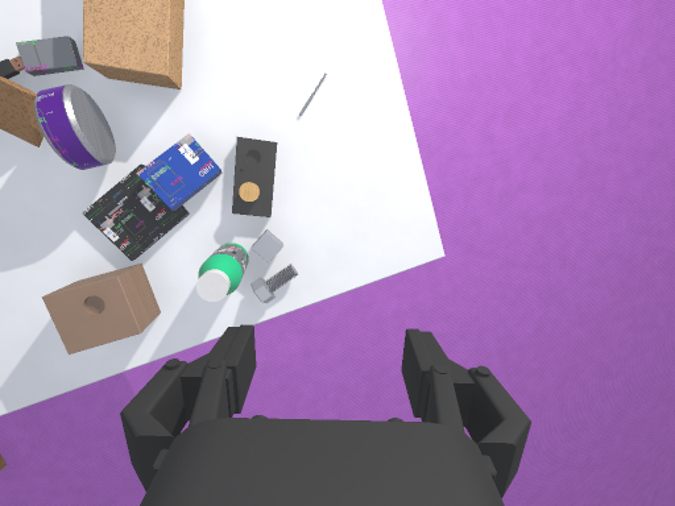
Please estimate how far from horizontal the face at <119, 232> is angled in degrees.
0 deg

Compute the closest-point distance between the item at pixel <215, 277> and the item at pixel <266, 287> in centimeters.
1.8 cm

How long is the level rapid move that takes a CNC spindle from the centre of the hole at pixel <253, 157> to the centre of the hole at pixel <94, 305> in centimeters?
24.6 cm

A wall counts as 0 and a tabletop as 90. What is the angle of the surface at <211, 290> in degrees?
90 deg

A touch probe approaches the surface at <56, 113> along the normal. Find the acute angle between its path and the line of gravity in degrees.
9 deg

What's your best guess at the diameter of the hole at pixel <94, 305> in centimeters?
2.2 cm

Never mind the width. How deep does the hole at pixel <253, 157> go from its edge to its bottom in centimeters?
0.5 cm

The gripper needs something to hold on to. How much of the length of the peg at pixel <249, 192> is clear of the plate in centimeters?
1.7 cm

